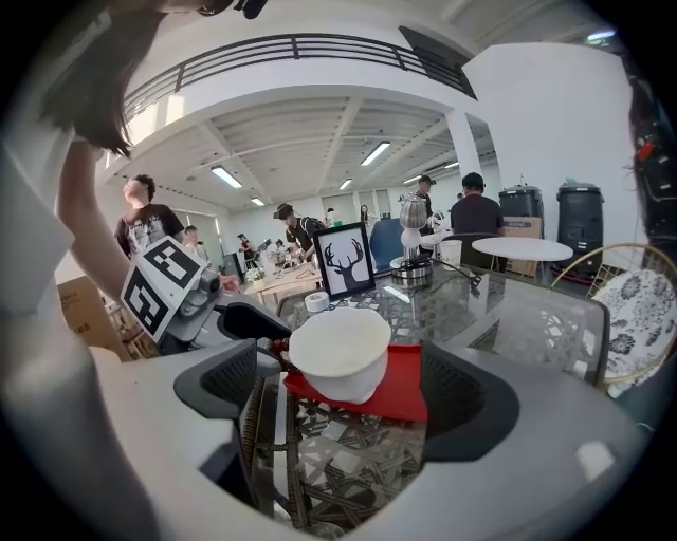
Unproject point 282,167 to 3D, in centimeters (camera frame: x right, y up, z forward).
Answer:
(-132.8, 239.1, 340.5)

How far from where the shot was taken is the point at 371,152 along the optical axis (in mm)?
2959

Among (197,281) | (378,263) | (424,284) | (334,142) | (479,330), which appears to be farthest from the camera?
(334,142)

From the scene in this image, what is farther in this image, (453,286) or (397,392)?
(453,286)

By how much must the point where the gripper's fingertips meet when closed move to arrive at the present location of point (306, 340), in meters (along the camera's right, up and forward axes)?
(-0.028, -0.030, 0.060)

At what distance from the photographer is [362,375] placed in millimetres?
116

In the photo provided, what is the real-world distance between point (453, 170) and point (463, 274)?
5.68 metres

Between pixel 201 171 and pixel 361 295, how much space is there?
3.89 m

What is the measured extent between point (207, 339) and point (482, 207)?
1665 mm

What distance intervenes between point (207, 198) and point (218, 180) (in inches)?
45.34

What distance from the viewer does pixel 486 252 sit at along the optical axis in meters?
0.52

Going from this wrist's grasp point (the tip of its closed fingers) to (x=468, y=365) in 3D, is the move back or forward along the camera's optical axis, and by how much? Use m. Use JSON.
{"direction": "back", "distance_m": 0.063}

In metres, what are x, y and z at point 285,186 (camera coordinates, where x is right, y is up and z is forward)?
(-1.534, 2.318, 4.248)

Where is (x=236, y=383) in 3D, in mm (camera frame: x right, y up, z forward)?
(-45, -52, 54)

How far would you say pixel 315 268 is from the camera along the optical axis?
1.60 meters

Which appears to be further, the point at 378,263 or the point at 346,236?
the point at 378,263

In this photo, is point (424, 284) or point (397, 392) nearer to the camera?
point (397, 392)

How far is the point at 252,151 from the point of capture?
7.170 feet

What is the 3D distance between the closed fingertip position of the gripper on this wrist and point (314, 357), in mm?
59

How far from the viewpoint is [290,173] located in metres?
3.85

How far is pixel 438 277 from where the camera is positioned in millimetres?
443

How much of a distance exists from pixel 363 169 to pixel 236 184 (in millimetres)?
3316

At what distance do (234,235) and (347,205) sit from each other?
11.988ft

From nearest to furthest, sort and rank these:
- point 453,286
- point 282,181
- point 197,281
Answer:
point 197,281
point 453,286
point 282,181

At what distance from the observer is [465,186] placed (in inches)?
43.96

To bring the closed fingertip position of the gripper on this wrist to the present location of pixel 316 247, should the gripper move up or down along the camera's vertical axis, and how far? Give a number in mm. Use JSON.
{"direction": "up", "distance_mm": 103}

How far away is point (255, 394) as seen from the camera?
0.583 feet
